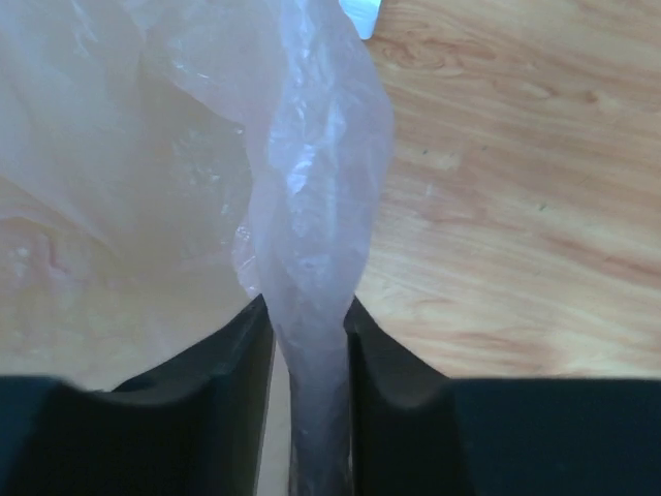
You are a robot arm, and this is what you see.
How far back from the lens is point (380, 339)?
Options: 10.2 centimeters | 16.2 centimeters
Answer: 10.2 centimeters
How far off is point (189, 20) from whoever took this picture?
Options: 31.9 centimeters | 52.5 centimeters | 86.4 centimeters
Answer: 31.9 centimeters
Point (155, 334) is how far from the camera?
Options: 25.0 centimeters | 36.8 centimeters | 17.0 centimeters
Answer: 36.8 centimeters
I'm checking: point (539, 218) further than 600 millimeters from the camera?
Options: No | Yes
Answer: No
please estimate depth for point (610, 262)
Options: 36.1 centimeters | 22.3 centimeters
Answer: 36.1 centimeters
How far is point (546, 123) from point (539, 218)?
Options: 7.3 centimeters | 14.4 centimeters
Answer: 7.3 centimeters
